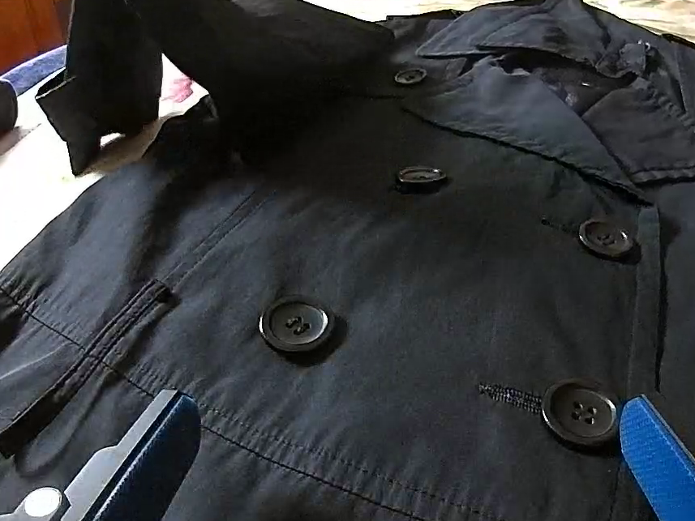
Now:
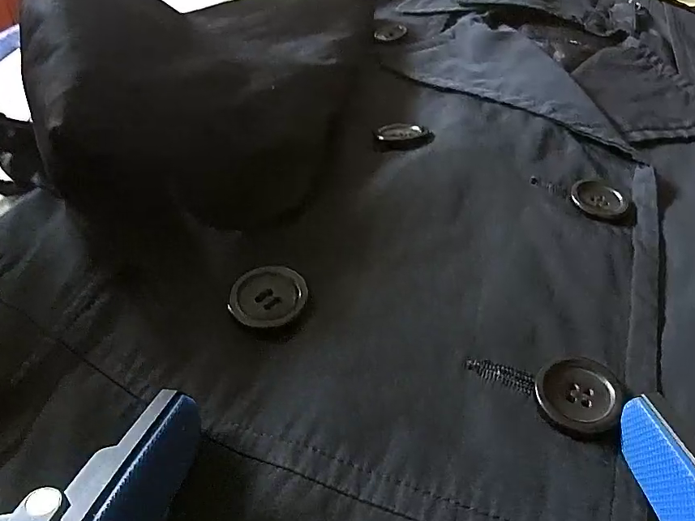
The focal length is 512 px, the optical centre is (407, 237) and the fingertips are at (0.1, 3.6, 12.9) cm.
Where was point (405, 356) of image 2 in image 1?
[424, 377]
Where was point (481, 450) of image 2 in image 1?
[492, 461]
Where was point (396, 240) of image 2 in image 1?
[417, 273]
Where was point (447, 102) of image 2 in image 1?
[464, 145]
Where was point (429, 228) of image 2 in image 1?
[447, 263]
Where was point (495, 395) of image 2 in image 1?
[506, 413]
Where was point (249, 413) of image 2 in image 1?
[278, 426]
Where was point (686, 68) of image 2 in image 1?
[693, 108]
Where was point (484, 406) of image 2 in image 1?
[495, 422]
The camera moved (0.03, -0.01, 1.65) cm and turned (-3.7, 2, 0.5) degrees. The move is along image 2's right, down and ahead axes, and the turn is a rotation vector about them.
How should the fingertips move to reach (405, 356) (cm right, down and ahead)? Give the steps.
Match in image 1: (424, 377)
Lens distortion: too large to triangulate
Depth ≈ 14.1 cm
Right of the camera = (x - centre x) × depth / focal length = (405 - 407) × 14.1 / 512 = -0.1 cm
Down from the camera = (y - centre y) × depth / focal length = (356 - 237) × 14.1 / 512 = 3.3 cm
Offset = (right, down, depth) - fingertips = (-0.1, 3.3, 14.1) - (0.1, 3.6, 12.9) = (-0.2, -0.3, 1.2) cm
Between the fingers? maybe
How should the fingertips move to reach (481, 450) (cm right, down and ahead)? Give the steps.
Match in image 1: (492, 461)
Lens distortion: too large to triangulate
Depth ≈ 12.1 cm
Right of the camera ≈ 1.9 cm
Down from the camera ≈ 5.4 cm
Offset = (right, down, depth) - fingertips = (1.9, 5.4, 12.1) - (0.1, 3.6, 12.9) = (1.8, 1.8, -0.8) cm
Between the fingers? maybe
